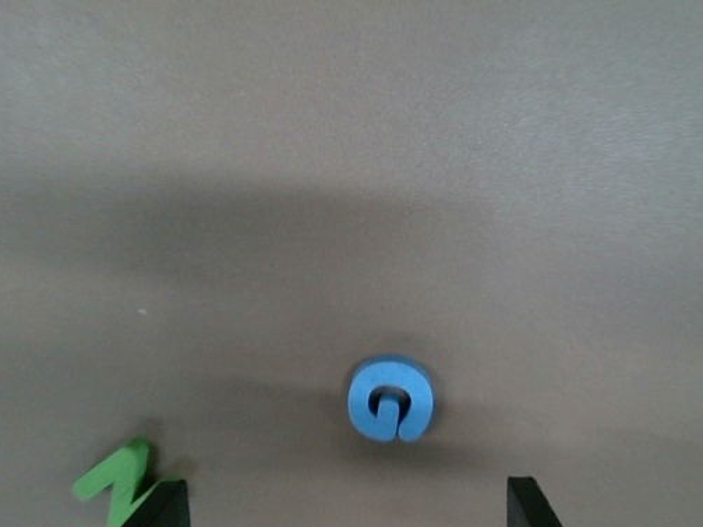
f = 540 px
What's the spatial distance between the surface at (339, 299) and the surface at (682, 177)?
Around 5.0 inches.
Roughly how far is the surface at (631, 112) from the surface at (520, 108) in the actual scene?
Around 1.5 inches.
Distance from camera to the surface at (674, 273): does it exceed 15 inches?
No.
